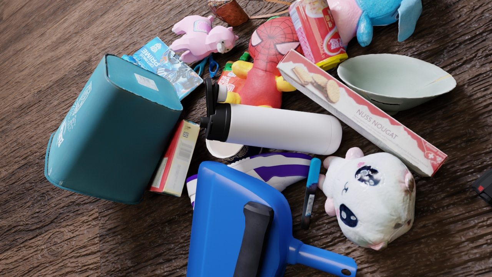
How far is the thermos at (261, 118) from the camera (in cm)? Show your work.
Opposite edges: (206, 106), (339, 147)
Physical size across the view ≈ 22.8 cm
Size in pixels = √((339 − 206)² + (147 − 106)²) = 139 px
Focal length ≈ 350 px
Distance = focal length × physical size ÷ size in pixels = 350 × 22.8 ÷ 139 = 57.4 cm
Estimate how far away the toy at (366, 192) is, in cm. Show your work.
Opposite edges: (360, 148), (360, 246)
Physical size across the view ≈ 14.8 cm
Size in pixels = 246 − 148 = 98 px
Distance = focal length × physical size ÷ size in pixels = 350 × 14.8 ÷ 98 = 52.9 cm
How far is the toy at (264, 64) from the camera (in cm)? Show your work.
Opposite edges: (278, 17), (278, 108)
Physical size across the view ≈ 17.7 cm
Size in pixels = 108 − 17 = 91 px
Distance = focal length × physical size ÷ size in pixels = 350 × 17.7 ÷ 91 = 68.1 cm
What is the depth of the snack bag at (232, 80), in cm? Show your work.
Opposite edges: (244, 51), (232, 103)
Physical size across the view ≈ 11.4 cm
Size in pixels = √((244 − 232)² + (103 − 51)²) = 53 px
Distance = focal length × physical size ÷ size in pixels = 350 × 11.4 ÷ 53 = 75.3 cm
